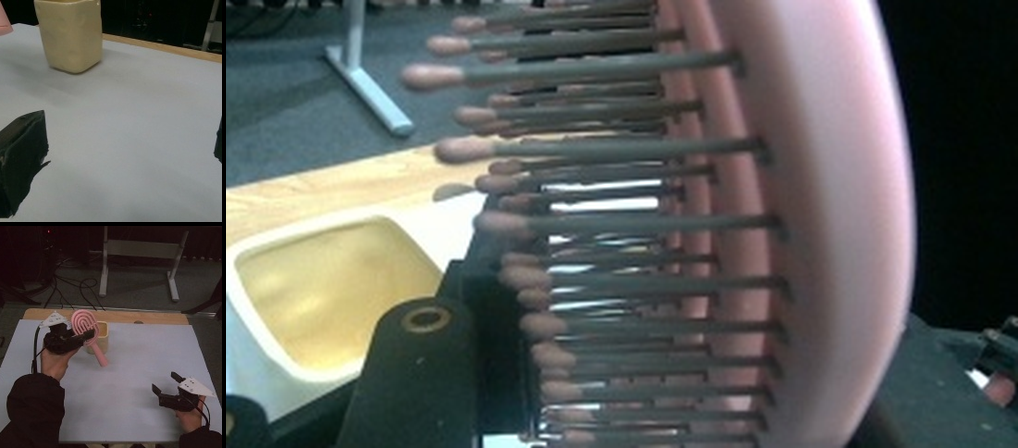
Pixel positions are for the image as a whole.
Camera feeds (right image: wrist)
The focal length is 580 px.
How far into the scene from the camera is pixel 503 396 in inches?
3.35

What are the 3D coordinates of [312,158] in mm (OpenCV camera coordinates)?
(-771, -165, 1349)

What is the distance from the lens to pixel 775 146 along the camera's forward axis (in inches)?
2.02

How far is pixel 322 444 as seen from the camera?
0.064m

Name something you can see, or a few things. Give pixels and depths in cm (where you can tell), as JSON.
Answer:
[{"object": "brush", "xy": [822, 181], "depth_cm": 5.1}, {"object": "bristles", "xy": [587, 221]}, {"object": "cup", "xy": [322, 301], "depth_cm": 27.3}]

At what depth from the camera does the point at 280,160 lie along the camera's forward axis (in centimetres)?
130.4

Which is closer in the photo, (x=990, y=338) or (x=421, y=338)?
(x=421, y=338)

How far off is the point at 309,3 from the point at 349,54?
46.5 centimetres

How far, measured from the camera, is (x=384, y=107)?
1562 mm

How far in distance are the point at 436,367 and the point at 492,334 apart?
0.058 feet

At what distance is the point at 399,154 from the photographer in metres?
0.515

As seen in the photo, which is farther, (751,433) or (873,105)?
(751,433)

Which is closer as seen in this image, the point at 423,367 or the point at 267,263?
the point at 423,367

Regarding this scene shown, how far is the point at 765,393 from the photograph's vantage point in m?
0.066

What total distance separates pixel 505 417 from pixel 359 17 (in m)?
1.798

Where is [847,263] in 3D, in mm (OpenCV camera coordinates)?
(20, 4, 54)

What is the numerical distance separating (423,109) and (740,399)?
1752 mm

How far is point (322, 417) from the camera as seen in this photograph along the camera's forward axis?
65 millimetres
